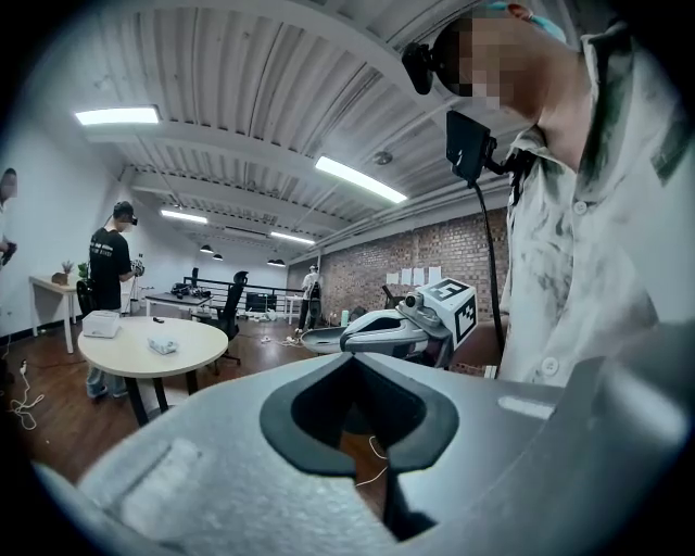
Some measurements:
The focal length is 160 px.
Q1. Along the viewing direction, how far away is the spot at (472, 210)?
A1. approx. 1.92 metres

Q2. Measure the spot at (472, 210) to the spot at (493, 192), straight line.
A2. approx. 0.38 metres

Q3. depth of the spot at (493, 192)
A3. approx. 1.66 metres

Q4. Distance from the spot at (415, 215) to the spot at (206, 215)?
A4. approx. 5.53 metres

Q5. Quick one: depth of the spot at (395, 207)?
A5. approx. 2.56 metres

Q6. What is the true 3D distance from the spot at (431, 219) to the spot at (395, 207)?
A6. approx. 0.64 metres

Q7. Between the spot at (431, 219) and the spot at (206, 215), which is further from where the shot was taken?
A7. the spot at (206, 215)

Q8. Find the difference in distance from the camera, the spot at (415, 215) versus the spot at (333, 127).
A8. approx. 1.29 metres

